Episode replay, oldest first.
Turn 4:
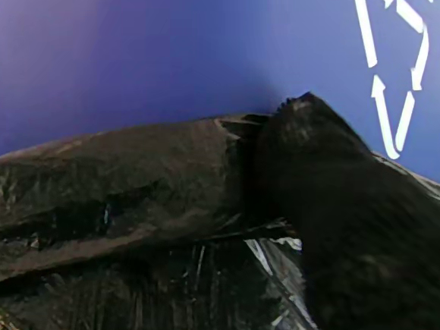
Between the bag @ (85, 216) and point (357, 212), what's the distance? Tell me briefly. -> The estimated distance from point (357, 212) to the bag @ (85, 216) is 1.9 inches.
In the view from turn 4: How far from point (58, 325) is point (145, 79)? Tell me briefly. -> Straight-line distance, point (145, 79) to point (58, 325): 2.5 inches.
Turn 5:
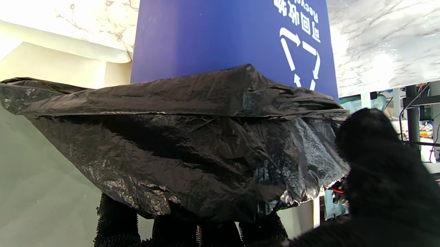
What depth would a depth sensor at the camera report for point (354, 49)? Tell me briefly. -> Point (354, 49) has a depth from the camera of 16.8 inches.
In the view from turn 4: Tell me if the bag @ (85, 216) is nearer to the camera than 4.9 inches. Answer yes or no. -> Yes
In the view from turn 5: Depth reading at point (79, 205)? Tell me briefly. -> The distance from the camera to point (79, 205) is 19.0 inches.
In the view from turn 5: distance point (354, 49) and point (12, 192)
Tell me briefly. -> The straight-line distance between point (354, 49) and point (12, 192) is 32.7 inches.
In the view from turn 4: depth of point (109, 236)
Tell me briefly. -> Seen from the camera, point (109, 236) lies at a depth of 3.2 inches.
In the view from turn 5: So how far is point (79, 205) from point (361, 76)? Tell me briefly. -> distance from point (79, 205) to point (361, 76) is roughly 35.8 inches
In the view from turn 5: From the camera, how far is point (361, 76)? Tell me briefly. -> Point (361, 76) lies at roughly 23.7 inches from the camera.
